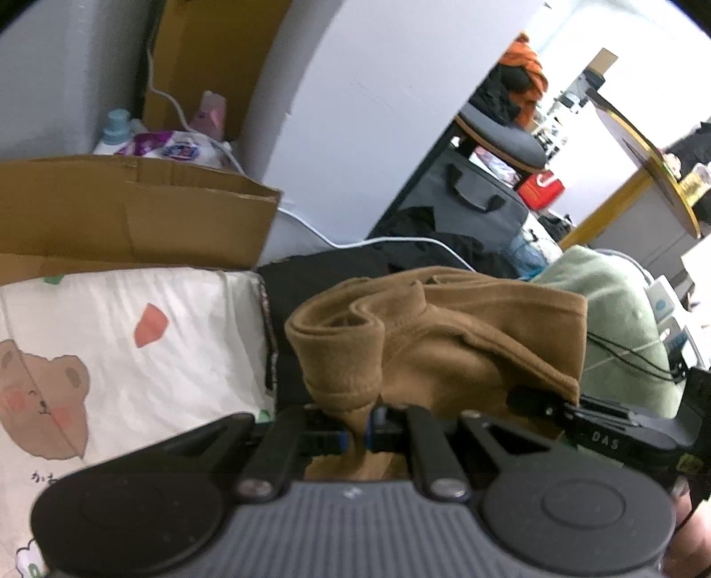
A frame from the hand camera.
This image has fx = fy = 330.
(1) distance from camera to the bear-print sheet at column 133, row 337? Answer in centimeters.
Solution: ~40.3 cm.
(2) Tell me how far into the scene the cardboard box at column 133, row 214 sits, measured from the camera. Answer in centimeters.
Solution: ~37.9 cm.
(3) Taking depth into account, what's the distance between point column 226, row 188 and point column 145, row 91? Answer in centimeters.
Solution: ~38.3 cm.
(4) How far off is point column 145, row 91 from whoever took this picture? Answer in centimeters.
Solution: ~47.7 cm.
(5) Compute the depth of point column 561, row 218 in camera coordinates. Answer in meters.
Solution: ~1.939 m.
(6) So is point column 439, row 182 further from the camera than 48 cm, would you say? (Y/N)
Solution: Y.
